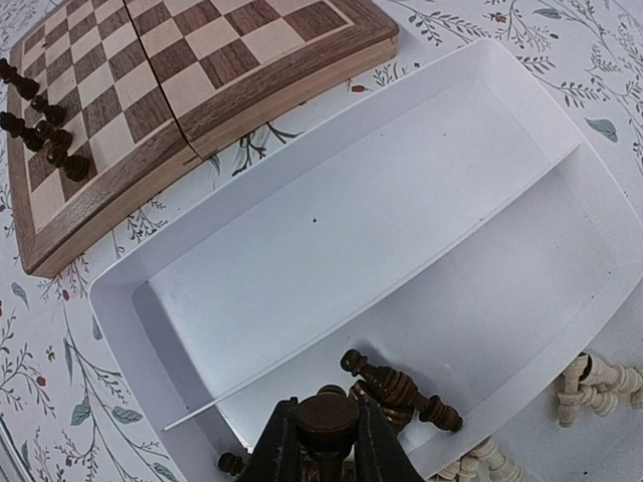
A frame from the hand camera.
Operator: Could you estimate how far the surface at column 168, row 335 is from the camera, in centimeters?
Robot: 17.1 centimeters.
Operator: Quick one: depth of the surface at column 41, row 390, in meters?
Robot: 0.170 meters.
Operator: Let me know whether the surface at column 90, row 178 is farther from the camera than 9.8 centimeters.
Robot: Yes.
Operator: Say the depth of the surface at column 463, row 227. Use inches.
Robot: 6.8 inches.
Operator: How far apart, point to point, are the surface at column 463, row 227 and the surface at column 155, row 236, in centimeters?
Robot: 15.5 centimeters.
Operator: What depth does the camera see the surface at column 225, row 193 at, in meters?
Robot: 0.153 meters.
